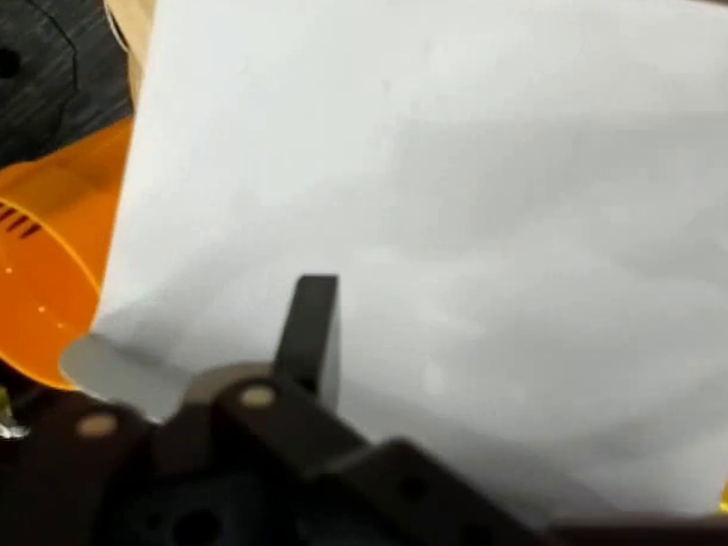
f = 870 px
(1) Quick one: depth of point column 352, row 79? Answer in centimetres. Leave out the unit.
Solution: 19.8
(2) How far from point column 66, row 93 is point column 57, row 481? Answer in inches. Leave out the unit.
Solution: 75.7
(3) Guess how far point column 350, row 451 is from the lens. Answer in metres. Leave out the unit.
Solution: 0.101
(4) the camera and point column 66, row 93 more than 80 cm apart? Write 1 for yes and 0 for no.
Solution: 1
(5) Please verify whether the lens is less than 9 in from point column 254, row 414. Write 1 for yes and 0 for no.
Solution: 1
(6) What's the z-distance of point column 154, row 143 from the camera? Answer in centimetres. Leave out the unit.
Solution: 22.1
